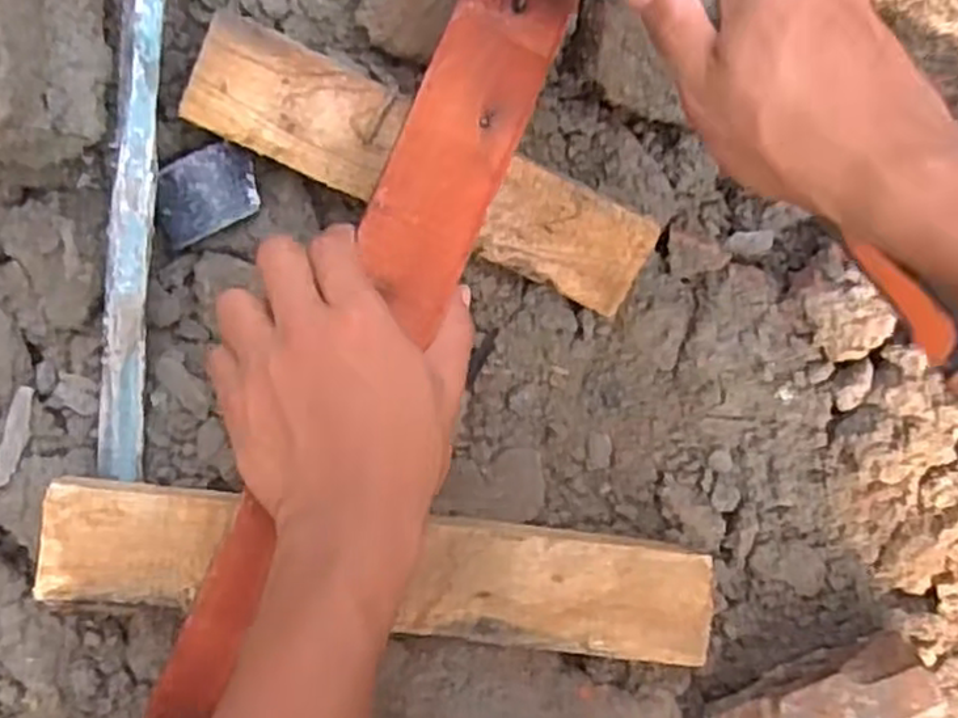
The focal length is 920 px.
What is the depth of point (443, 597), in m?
0.435
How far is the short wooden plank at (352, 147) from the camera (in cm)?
47.6
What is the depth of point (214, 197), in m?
0.472
